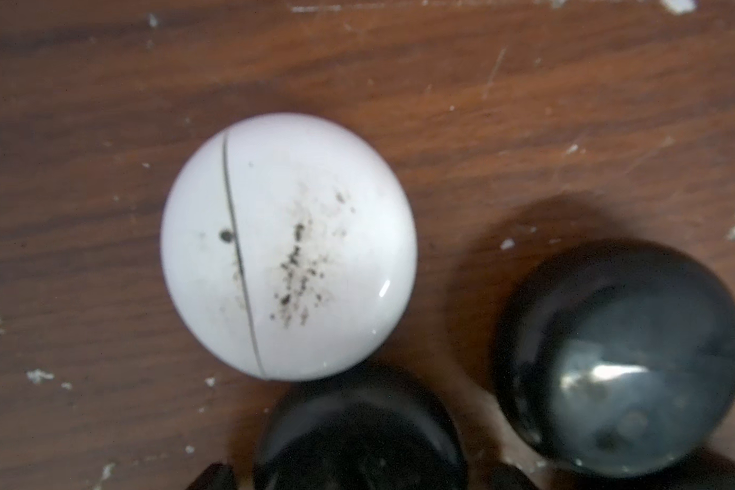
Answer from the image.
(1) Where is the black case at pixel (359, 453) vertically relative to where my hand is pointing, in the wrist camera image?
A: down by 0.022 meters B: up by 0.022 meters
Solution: B
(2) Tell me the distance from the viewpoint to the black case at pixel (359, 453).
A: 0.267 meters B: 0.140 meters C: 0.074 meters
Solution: C
